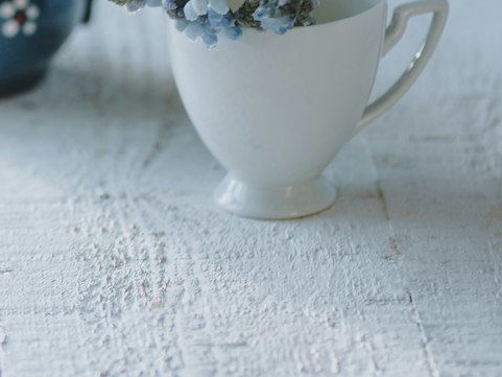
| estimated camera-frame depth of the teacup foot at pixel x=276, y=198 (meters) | 0.608 |
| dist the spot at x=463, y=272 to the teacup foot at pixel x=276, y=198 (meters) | 0.047 |
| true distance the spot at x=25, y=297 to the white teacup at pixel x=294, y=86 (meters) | 0.075 |
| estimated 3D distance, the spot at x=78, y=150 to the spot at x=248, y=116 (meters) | 0.061 |
